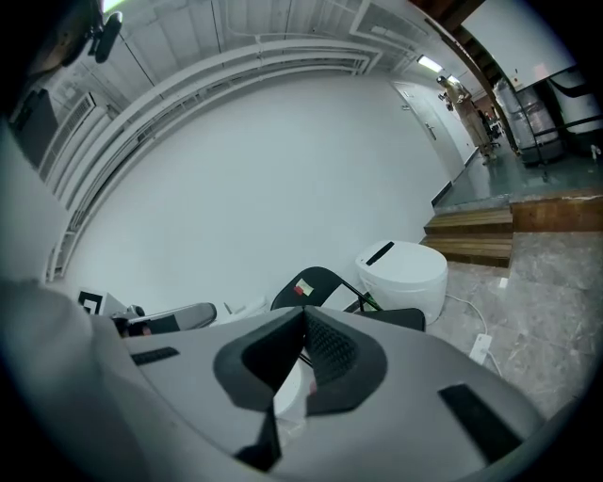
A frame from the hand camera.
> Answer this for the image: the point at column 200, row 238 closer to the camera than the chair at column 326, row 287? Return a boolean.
False
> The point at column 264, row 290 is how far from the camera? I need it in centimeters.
114.8
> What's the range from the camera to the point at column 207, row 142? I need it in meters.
1.052
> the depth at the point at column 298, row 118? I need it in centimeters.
120.3
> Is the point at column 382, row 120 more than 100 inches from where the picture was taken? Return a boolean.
False
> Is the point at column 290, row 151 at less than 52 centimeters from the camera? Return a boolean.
False
